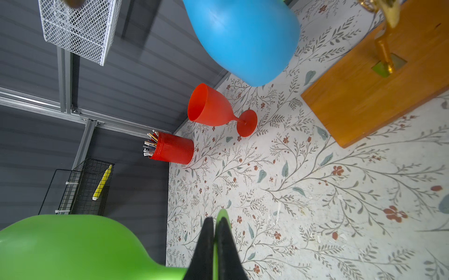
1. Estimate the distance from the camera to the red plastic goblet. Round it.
0.33 m
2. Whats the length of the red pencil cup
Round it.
0.15 m
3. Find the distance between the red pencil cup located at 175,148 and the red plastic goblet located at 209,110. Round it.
0.33 m
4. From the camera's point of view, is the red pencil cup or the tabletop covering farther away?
the red pencil cup
